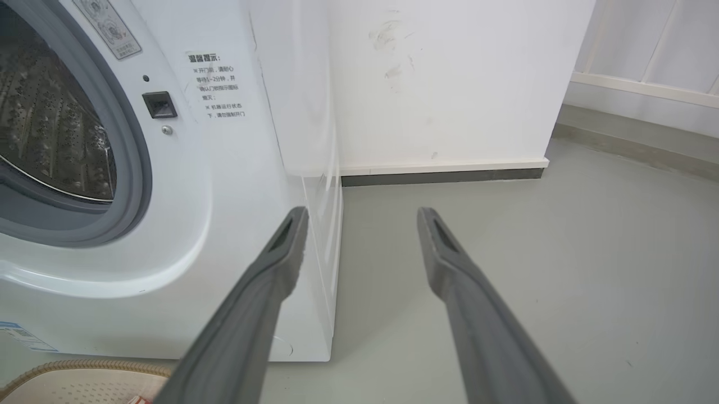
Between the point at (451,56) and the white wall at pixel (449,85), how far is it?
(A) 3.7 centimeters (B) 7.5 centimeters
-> B
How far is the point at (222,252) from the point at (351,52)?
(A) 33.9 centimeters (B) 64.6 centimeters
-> B
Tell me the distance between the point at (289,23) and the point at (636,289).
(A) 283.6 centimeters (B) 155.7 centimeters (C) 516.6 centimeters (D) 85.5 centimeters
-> D
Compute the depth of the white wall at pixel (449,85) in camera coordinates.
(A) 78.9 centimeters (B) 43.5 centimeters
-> A
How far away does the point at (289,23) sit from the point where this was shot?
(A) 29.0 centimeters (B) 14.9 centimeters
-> A
